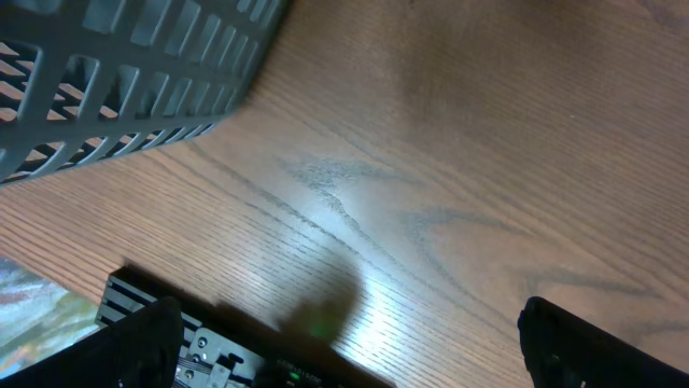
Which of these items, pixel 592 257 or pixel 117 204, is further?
pixel 117 204

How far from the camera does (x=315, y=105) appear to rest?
303 mm

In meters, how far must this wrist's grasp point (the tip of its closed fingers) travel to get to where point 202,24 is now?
0.167

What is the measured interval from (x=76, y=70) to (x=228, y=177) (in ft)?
0.646

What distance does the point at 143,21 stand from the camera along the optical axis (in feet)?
0.468

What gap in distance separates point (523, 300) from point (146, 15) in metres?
0.337

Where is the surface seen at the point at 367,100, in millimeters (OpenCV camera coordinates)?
(18, -80, 297)

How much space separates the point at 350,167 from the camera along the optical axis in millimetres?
309

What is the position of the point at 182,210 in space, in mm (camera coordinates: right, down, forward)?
(-158, 15, 336)

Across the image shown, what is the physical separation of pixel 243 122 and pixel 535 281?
295 millimetres

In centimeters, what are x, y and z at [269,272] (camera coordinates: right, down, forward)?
(-7.4, 7.4, 33.6)

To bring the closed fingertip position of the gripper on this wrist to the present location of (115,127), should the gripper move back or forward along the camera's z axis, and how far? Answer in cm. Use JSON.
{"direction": "forward", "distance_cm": 7.3}

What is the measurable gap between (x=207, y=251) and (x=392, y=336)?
0.645ft

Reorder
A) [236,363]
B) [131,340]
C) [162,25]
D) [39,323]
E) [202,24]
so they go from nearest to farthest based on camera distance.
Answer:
[131,340] < [162,25] < [202,24] < [236,363] < [39,323]

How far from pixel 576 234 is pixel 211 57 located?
12.26 inches

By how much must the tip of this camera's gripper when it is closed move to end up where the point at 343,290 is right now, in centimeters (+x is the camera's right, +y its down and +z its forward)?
(-0.1, 5.6, 23.4)

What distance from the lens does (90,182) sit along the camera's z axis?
1.128 feet

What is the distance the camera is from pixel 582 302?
0.303m

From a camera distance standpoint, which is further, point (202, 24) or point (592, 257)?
point (592, 257)

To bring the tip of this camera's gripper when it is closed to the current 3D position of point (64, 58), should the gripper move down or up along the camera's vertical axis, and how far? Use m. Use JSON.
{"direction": "up", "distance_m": 0.081}

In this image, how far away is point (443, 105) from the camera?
0.952 feet

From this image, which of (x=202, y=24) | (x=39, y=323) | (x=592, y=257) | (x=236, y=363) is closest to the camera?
(x=202, y=24)

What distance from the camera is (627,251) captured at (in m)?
0.291

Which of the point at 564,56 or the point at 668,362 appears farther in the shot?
the point at 668,362

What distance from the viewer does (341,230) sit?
32.0 centimetres

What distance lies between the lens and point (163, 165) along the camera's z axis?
0.331 metres

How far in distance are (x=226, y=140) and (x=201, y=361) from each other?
8.17 inches
